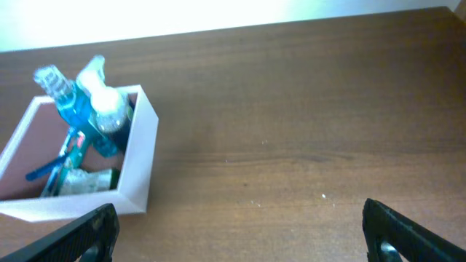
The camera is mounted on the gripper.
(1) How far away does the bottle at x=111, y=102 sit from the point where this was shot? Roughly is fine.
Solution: Roughly 346 mm.
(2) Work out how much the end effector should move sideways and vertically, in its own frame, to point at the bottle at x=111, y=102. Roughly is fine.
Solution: Left by 178 mm, down by 36 mm.
